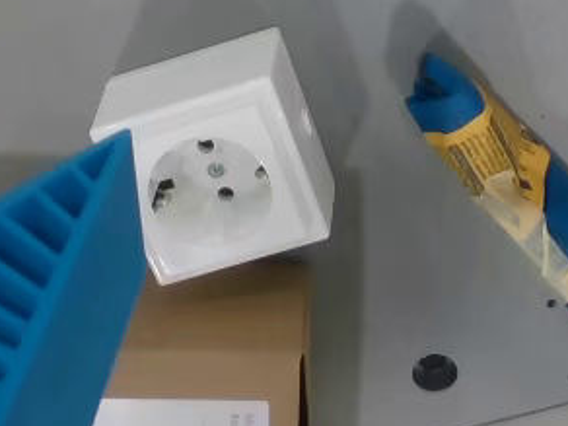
Between the blue bag at x=524, y=199 and the spot at pixel x=26, y=253, the more distant from the lens is the blue bag at x=524, y=199.
The white socket cube at x=222, y=160 appears at a camera distance of 39 cm.
The direct distance between the white socket cube at x=222, y=160 and the blue bag at x=524, y=199 works out to 10 cm.
